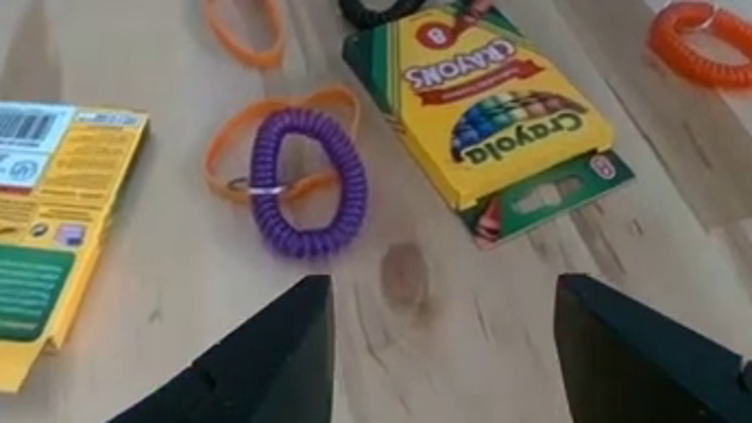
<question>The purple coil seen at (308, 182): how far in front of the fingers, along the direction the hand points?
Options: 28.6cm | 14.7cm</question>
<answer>14.7cm</answer>
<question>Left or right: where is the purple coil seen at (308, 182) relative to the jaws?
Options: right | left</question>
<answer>left</answer>
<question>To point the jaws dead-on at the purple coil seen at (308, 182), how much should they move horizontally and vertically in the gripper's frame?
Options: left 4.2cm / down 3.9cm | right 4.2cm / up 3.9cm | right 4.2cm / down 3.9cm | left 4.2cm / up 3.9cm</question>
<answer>left 4.2cm / down 3.9cm</answer>
